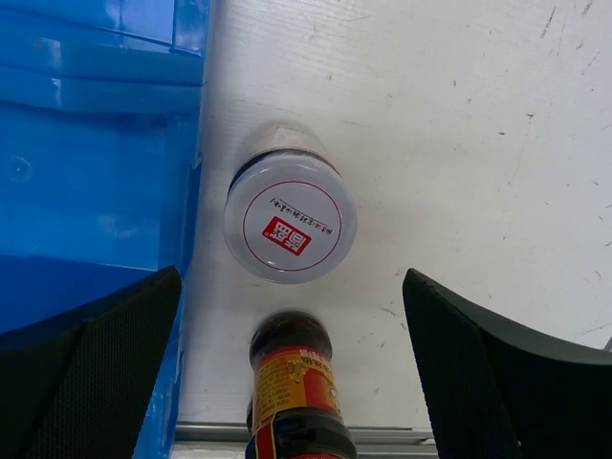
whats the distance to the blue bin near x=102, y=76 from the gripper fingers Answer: 3.9 in
